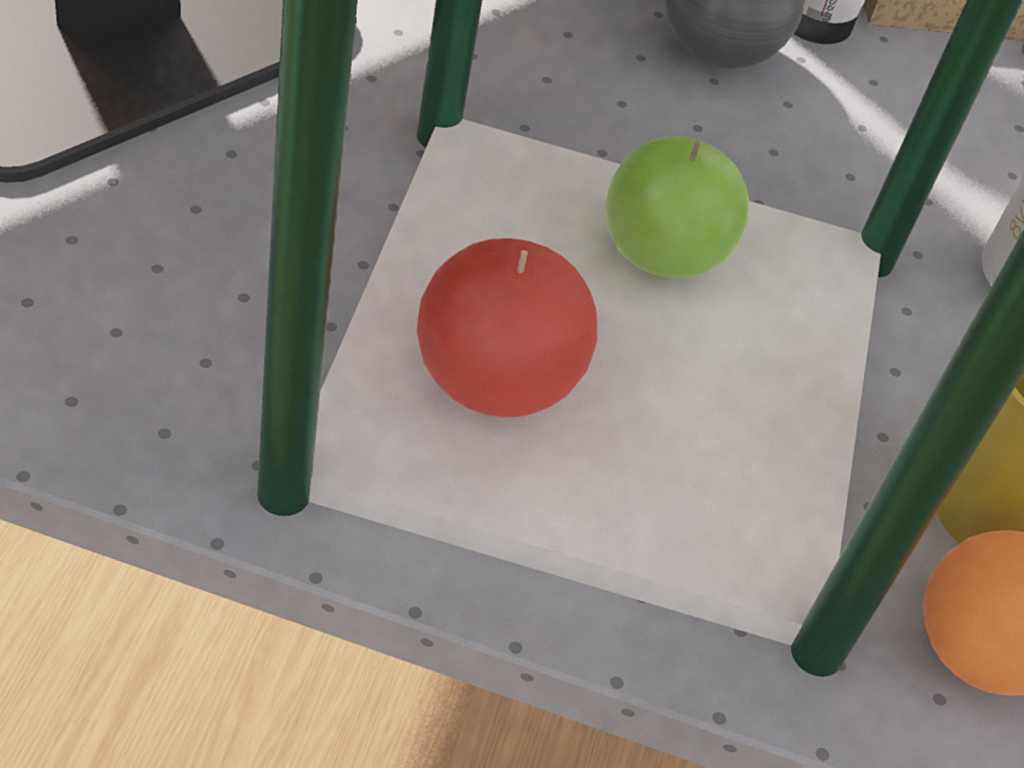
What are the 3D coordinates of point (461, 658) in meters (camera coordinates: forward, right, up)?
(0.622, -0.020, -0.106)

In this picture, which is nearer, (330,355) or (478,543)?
(478,543)

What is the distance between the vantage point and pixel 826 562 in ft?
2.113

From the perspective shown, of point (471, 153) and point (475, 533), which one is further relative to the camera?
point (471, 153)

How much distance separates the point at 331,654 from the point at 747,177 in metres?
0.755

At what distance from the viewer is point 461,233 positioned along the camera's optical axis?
0.730 metres

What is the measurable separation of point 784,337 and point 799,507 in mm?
93

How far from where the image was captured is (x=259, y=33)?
2.640 feet

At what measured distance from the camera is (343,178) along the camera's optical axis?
76.3 cm

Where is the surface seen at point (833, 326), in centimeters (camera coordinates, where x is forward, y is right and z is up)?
(72.8, 14.6, 2.6)

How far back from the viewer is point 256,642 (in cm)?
141.6

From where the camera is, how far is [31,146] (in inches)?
28.77

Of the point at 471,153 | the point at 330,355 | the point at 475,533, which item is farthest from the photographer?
the point at 471,153

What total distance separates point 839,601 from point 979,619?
0.055 m

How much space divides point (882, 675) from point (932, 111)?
0.246m

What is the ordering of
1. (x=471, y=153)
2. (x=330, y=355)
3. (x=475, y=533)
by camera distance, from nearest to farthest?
(x=475, y=533), (x=330, y=355), (x=471, y=153)

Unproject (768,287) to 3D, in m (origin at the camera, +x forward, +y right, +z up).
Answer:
(0.738, 0.118, 0.044)

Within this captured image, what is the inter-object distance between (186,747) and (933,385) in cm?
82.4

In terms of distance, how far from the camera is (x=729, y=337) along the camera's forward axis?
714 millimetres

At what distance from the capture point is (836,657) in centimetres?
61.7

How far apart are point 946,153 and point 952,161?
0.425 feet

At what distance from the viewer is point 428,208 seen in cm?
73.7

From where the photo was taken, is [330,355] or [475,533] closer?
[475,533]
